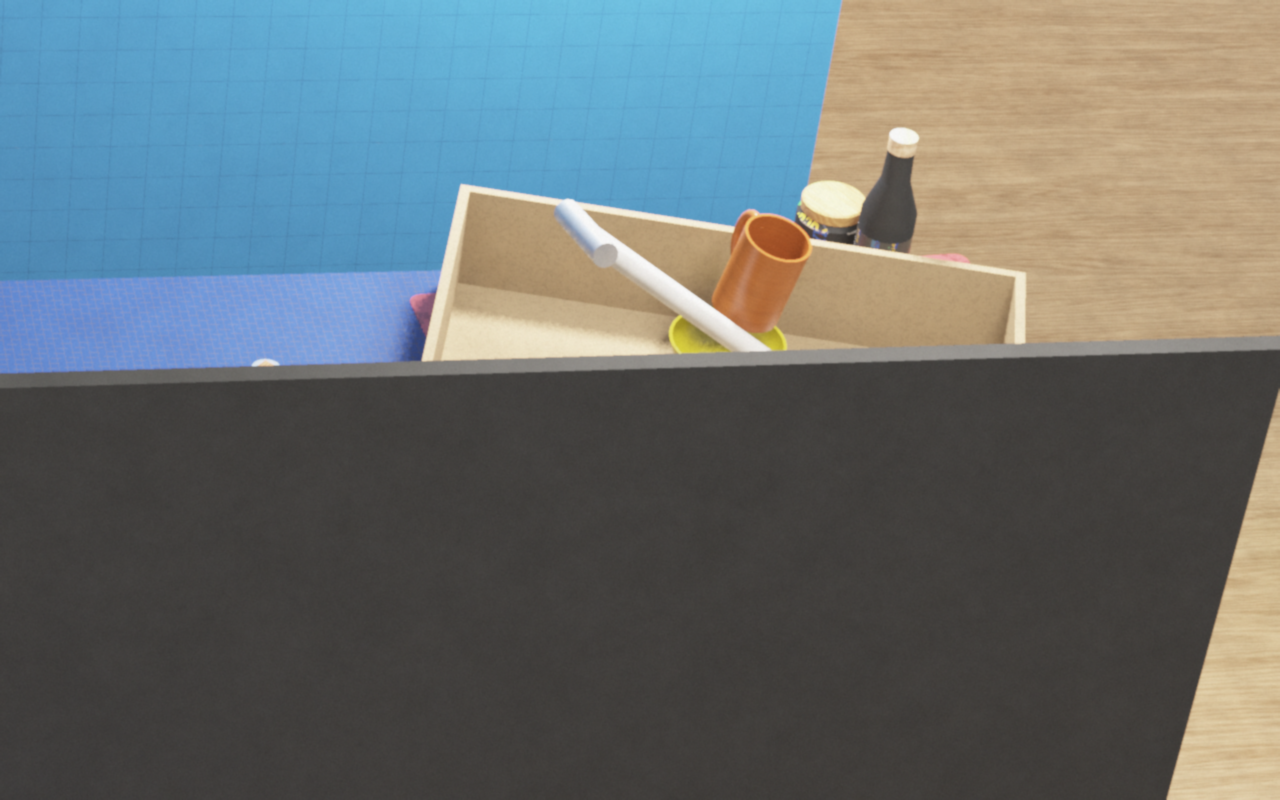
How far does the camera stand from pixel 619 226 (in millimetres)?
4275

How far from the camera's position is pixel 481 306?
4303 mm

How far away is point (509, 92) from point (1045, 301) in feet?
5.477

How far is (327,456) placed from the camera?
3.346 m

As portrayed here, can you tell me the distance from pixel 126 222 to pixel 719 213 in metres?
0.705

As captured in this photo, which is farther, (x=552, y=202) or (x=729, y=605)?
(x=552, y=202)

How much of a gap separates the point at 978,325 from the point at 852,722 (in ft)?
2.496

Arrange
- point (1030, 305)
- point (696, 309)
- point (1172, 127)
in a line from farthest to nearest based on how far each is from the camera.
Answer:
1. point (1172, 127)
2. point (1030, 305)
3. point (696, 309)

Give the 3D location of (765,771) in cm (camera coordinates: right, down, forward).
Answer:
(11.3, 33.6, 367.7)

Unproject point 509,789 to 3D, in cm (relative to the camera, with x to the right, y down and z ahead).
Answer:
(-11.6, 34.6, 361.8)

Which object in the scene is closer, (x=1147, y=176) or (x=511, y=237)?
(x=511, y=237)

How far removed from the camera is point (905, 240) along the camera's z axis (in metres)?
4.305

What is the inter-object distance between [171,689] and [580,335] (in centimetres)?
94.5

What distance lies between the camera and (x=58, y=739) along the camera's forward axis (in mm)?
3462

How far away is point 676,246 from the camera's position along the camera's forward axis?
428.3 centimetres

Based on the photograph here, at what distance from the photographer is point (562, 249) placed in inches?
169.19

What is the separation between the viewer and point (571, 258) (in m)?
4.303
